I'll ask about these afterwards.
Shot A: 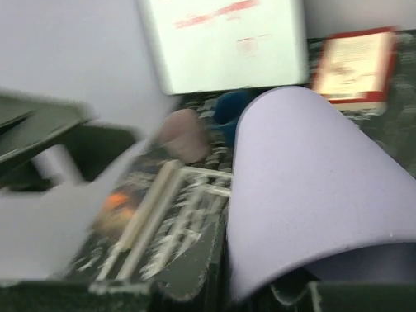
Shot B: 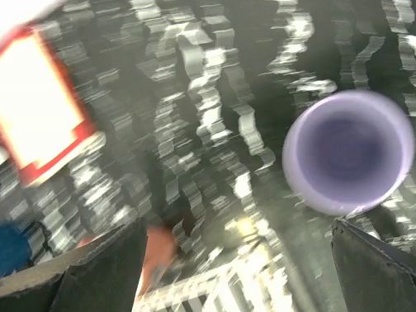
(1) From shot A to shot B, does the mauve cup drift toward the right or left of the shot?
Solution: right
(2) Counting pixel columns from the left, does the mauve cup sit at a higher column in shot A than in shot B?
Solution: no
